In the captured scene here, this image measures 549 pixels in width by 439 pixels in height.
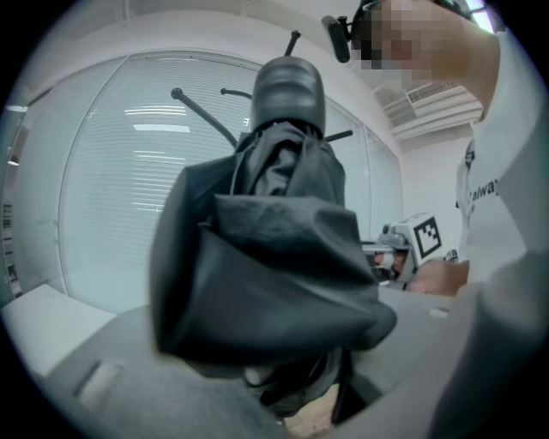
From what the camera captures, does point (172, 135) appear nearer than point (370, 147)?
Yes

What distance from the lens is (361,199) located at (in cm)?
111.1

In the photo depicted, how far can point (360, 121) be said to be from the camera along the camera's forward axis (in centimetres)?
119.5

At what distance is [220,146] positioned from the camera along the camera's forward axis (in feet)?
1.883

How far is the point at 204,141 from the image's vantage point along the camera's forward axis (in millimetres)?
542

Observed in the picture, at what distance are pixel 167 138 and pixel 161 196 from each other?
307 mm

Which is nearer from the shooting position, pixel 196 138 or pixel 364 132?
pixel 196 138

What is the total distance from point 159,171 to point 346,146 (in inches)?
56.00

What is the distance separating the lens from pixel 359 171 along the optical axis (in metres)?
1.126

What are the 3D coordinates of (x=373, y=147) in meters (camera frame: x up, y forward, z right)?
(0.921, 1.327, 1.256)

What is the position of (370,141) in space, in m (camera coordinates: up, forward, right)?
(0.982, 1.298, 1.190)

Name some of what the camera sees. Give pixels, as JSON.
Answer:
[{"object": "folded black fabric umbrella", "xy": [275, 257]}]

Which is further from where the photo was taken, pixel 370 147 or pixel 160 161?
pixel 370 147

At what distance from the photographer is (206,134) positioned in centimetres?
54.4

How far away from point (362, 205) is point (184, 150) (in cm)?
142.0

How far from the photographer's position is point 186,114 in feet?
1.633

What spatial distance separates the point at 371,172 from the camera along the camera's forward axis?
122.6 cm

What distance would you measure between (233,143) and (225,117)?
1.914ft
